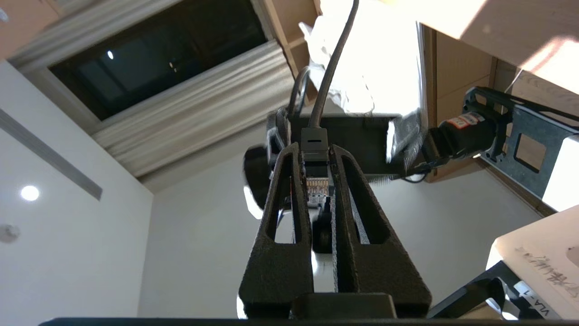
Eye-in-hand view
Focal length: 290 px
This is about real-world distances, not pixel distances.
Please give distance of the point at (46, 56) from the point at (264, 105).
~167 cm
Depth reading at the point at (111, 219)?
~222 cm
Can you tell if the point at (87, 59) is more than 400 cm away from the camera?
no
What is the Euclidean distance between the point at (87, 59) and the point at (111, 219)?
~128 cm
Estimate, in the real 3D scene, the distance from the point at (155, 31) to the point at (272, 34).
~93 cm
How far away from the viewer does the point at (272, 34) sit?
~241 cm
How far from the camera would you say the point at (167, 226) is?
~256 cm
